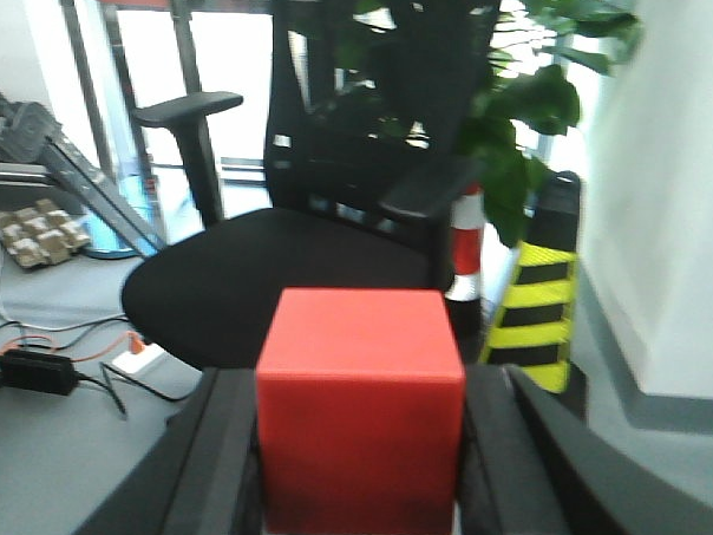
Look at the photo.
(1) Taking 1.5 in as the threshold, is the magnetic block @ (x=361, y=410) beyond it from the camera?
Solution: yes
(2) Determine the additional camera distance of the spot at (x=10, y=482) over the spot at (x=124, y=500).
Solution: Estimated 46.0 in.
(3) I want to know how far the spot at (x=211, y=104) is from the camera.
Solution: Around 45.2 in.
(4) The spot at (x=475, y=483) is how far from the camera?
Solution: It's 4.1 in away.
(5) Is the separation between the spot at (x=460, y=86) and the camera under 20 in?
Solution: no
(6) Find the real distance, not the image one, between the spot at (x=475, y=483) and the magnetic block @ (x=361, y=410).
Solution: Just about 1.2 in.
(7) What's the distance from my viewpoint to the spot at (x=145, y=475)?
Solution: Looks like 3.3 in.
